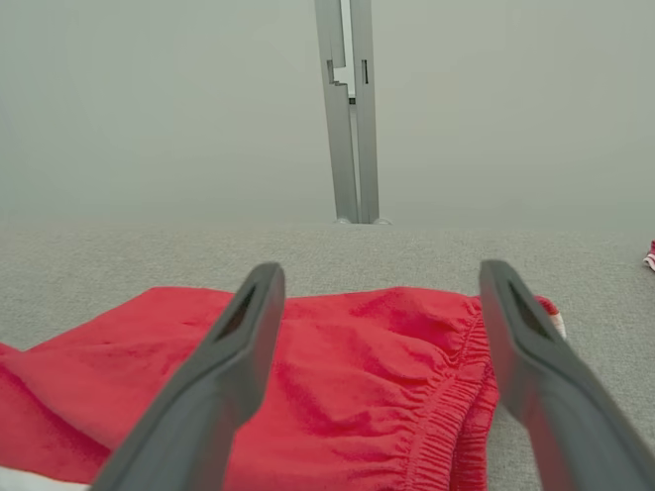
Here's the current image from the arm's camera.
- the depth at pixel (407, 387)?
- Roughly 24.0 centimetres.
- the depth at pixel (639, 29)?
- Roughly 61.5 centimetres.
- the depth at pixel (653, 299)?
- Roughly 34.8 centimetres.
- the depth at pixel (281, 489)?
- Roughly 19.8 centimetres.
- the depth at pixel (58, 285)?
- Roughly 44.9 centimetres.
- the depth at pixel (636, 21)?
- Roughly 61.1 centimetres.
